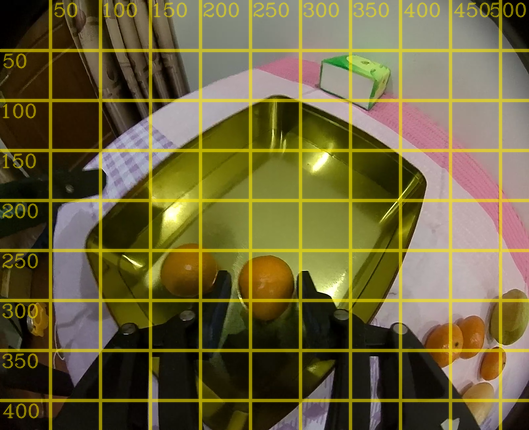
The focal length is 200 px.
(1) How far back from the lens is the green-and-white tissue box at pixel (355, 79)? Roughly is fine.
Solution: 0.23m
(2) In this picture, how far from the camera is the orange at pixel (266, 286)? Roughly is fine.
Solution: 0.10m
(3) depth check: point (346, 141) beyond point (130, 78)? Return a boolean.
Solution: False
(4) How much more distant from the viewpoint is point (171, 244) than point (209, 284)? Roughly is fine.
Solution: 0.04m
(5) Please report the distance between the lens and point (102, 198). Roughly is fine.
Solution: 0.20m
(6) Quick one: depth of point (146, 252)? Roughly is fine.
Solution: 0.16m
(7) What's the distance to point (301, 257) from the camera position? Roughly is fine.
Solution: 0.16m
